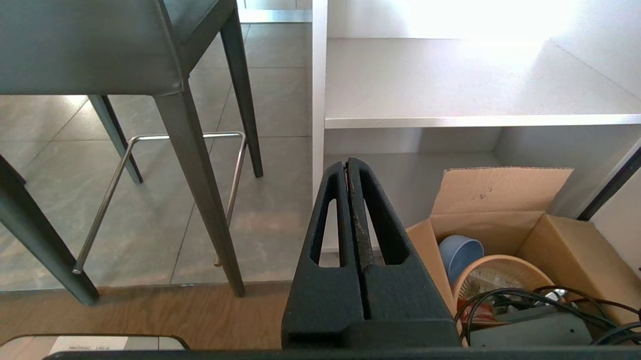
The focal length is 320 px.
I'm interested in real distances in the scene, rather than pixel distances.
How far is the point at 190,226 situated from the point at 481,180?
29.89 inches

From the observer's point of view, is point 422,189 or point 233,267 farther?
point 422,189

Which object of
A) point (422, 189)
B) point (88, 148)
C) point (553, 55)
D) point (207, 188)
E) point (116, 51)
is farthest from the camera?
point (88, 148)

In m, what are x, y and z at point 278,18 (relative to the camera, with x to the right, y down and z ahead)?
(-0.299, -1.065, 2.099)

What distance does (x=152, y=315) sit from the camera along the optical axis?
2.404 feet

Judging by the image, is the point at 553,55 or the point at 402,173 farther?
the point at 402,173

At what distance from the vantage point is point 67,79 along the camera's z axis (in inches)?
15.49

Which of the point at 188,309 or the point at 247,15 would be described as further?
the point at 247,15

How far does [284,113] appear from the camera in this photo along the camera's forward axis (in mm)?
1361

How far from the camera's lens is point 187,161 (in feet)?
1.61

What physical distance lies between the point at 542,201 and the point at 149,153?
3.893 ft

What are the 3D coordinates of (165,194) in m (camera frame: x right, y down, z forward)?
(-0.498, 0.045, 1.005)

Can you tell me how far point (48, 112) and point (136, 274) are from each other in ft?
3.27

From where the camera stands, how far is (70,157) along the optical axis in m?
1.12

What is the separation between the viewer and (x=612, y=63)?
1.980 ft

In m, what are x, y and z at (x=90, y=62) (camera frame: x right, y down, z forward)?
(-0.279, -0.141, 0.380)

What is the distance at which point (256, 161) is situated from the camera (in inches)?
40.25

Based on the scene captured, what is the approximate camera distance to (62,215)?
0.94 metres

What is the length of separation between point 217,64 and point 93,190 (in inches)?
37.55

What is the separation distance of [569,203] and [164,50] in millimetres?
824

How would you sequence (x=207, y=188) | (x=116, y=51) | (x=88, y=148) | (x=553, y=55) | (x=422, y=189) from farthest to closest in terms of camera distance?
(x=88, y=148) → (x=422, y=189) → (x=553, y=55) → (x=207, y=188) → (x=116, y=51)

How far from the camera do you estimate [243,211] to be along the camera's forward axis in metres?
0.96

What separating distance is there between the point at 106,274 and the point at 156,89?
0.63 m
